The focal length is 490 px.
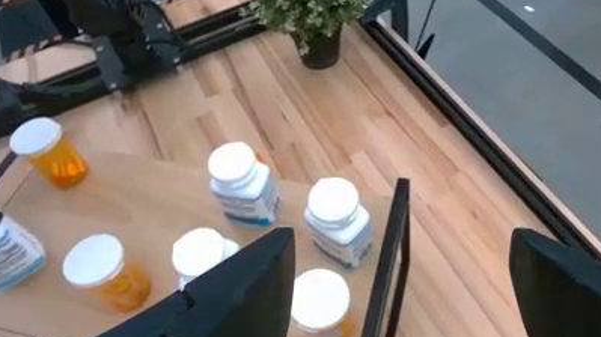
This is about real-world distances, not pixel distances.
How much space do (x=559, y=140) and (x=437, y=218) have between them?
4.177 feet

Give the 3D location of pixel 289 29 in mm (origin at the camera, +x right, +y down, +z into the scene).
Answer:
(-13, -192, 677)

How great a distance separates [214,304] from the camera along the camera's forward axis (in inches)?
2.82

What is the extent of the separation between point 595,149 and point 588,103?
8.70 inches

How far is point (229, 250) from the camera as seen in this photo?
387mm

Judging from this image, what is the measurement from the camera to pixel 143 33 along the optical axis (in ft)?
2.734

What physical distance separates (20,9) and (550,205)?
109.78 inches

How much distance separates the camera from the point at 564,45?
1.889 metres

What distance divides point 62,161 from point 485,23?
1959 millimetres

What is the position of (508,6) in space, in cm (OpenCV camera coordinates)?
(93.7, -73.1, 209.2)

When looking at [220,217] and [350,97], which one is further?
[350,97]

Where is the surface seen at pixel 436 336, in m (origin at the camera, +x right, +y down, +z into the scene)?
(0.150, 0.185, 0.526)

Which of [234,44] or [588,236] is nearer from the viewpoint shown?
[588,236]

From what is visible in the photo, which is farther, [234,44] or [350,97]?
[234,44]

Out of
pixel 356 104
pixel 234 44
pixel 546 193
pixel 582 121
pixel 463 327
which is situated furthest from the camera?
pixel 582 121

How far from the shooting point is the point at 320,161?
0.694 metres

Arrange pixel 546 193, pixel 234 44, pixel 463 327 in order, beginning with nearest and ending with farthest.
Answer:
1. pixel 463 327
2. pixel 546 193
3. pixel 234 44

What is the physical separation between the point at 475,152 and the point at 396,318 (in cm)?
26.1

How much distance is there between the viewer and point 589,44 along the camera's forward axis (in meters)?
1.869

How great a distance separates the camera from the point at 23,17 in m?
2.570

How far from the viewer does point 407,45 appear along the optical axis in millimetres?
791

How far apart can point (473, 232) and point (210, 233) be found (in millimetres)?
352

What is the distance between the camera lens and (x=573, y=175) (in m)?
1.543
